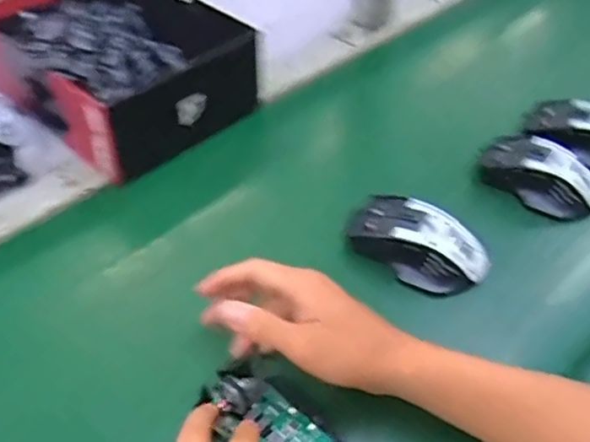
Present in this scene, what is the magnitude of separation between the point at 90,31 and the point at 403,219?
1.367ft

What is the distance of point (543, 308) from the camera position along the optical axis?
0.55m

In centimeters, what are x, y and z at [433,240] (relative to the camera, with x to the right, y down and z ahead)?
(11.0, 1.6, 50.6)

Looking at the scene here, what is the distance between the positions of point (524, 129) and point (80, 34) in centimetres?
48.0

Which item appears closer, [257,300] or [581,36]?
[257,300]

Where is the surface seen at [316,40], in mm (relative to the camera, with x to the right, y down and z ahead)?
(27, -222, 784)

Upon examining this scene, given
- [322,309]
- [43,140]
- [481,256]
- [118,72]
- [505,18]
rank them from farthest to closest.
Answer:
[505,18] > [118,72] > [43,140] > [481,256] > [322,309]

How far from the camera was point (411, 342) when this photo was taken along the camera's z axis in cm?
41.5

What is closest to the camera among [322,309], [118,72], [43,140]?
[322,309]

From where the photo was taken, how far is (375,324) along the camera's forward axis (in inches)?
16.26

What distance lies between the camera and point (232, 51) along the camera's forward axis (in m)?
0.61

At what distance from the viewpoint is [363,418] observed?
42.7 cm

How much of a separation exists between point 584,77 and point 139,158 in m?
1.22

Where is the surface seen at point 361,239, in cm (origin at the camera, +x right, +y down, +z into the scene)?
(5.5, 1.6, 52.7)

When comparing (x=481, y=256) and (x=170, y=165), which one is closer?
(x=481, y=256)

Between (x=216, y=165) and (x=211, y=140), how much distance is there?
0.092 ft

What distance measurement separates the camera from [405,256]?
0.51 m

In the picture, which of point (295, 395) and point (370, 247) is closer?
point (295, 395)

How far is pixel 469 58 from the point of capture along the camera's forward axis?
1469 millimetres

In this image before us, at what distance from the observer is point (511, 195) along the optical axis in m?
0.59

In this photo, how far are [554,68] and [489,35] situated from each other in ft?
0.64

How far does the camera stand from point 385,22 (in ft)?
2.64
